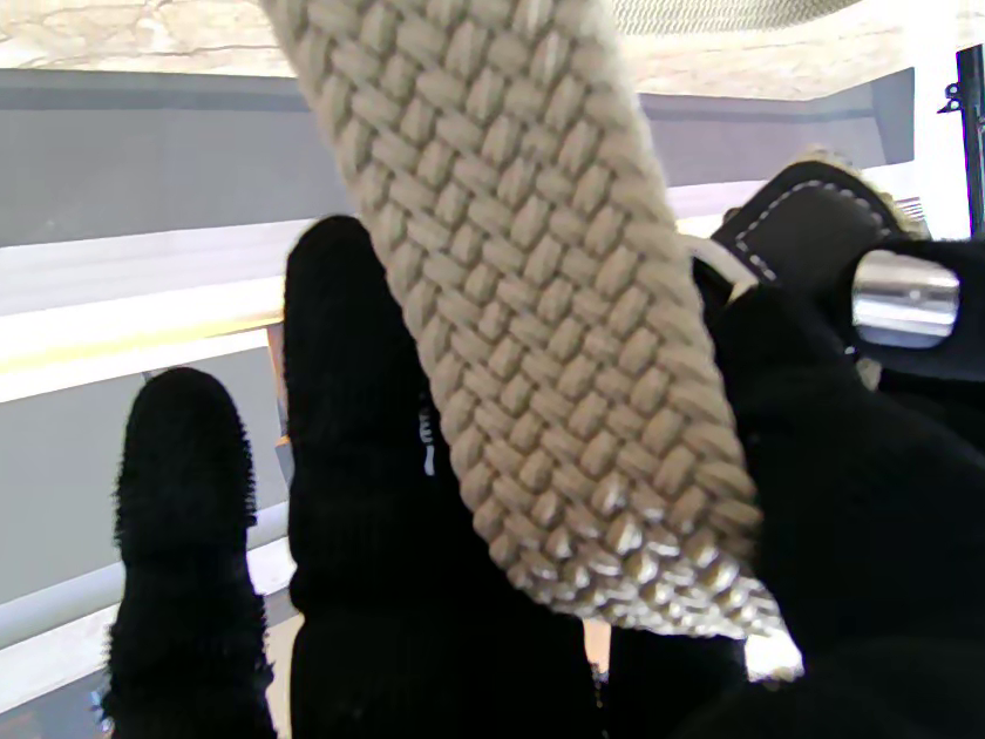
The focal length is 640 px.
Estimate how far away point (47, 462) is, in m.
0.297
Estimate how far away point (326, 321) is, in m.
0.082
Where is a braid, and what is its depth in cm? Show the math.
Position in the image: (556, 325)
Edges: (417, 347), (689, 258)
Apparent size = √((689 − 417)² + (347 − 258)²) = 286 px
Real size ≈ 3.3 cm
Distance from the camera = focal length × real size / apparent size = 640 × 3.3 / 286 = 7.4 cm
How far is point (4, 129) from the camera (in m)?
0.302
